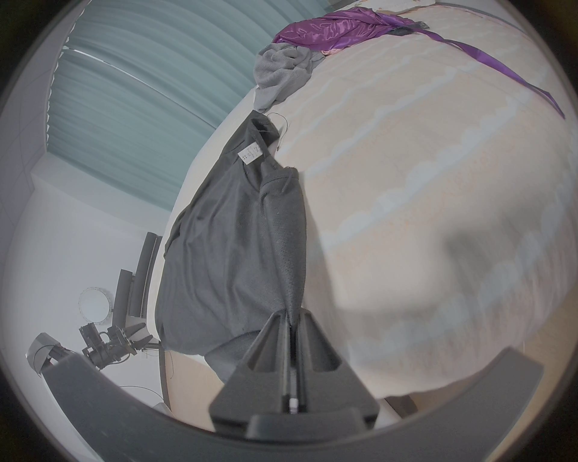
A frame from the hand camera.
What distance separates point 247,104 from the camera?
592 mm
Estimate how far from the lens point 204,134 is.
1384 mm
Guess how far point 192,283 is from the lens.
225 mm
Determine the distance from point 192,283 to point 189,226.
180 mm
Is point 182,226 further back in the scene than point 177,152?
no
